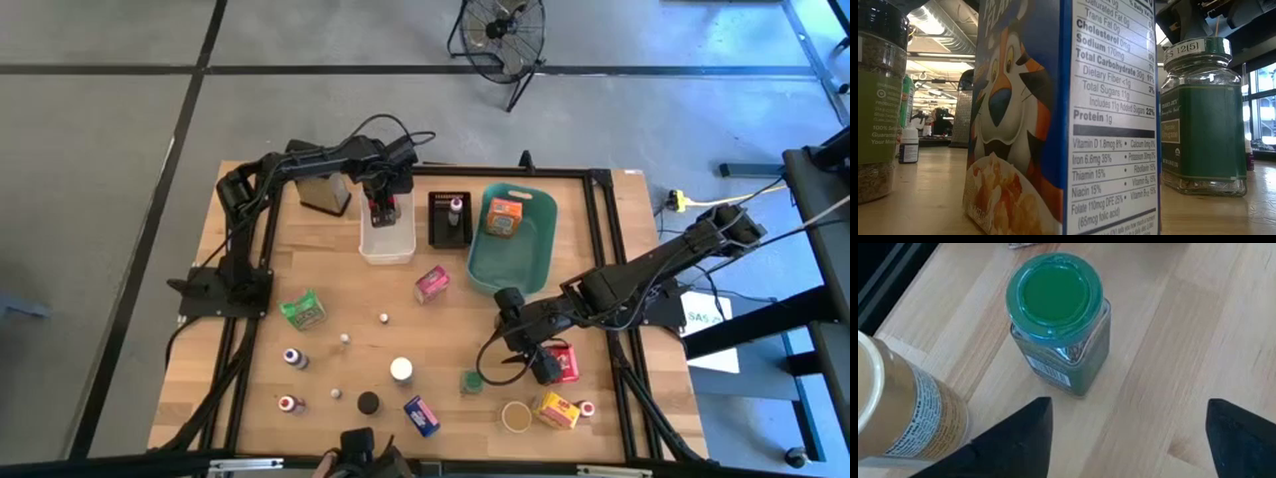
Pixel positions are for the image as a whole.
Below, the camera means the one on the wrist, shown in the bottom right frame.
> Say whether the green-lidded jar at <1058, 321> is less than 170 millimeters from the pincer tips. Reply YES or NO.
YES
